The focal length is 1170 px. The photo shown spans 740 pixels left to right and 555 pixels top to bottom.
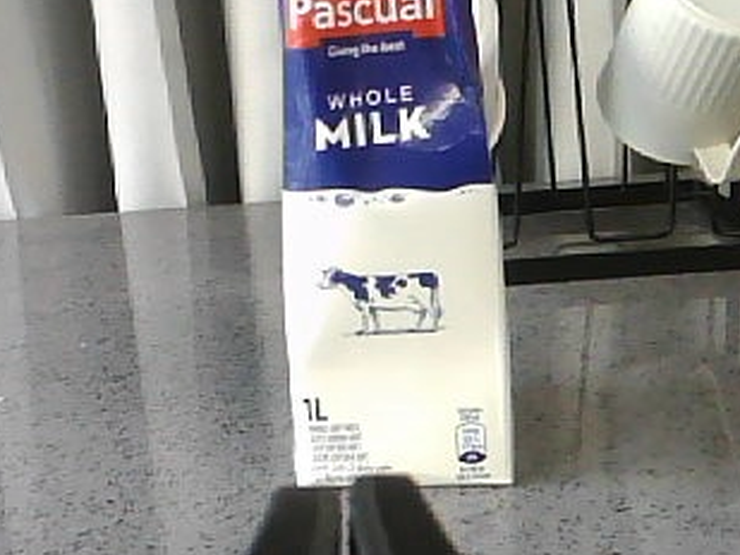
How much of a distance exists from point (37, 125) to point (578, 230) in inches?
14.12

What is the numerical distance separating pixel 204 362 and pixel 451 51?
0.721 feet

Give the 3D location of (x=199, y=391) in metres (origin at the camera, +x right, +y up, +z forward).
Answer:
(-0.071, -0.048, 0.492)

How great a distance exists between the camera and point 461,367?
38.3 cm

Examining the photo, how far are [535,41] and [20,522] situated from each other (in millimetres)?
464

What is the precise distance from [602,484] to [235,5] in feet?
1.491

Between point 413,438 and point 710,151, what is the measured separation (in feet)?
0.869

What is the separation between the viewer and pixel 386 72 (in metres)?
0.357

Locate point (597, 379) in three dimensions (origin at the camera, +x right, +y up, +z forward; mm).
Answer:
(93, -41, 480)

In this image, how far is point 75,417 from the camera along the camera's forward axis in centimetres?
47.7

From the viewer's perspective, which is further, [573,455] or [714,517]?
[573,455]

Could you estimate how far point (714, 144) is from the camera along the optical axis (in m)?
0.575

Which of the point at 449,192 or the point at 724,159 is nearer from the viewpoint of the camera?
the point at 449,192

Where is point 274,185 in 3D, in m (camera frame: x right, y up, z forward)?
(-0.064, 0.062, 0.786)

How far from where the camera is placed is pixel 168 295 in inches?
24.12

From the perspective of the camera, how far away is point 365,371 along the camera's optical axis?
1.264ft

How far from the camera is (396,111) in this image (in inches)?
14.12

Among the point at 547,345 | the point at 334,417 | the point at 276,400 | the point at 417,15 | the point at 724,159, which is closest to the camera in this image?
the point at 417,15

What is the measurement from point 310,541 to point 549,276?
50.3 cm

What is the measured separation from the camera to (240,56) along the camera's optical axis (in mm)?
756

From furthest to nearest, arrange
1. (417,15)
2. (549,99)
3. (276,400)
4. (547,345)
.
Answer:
1. (549,99)
2. (547,345)
3. (276,400)
4. (417,15)

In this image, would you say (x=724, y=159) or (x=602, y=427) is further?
(x=724, y=159)

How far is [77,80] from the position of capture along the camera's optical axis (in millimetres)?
781
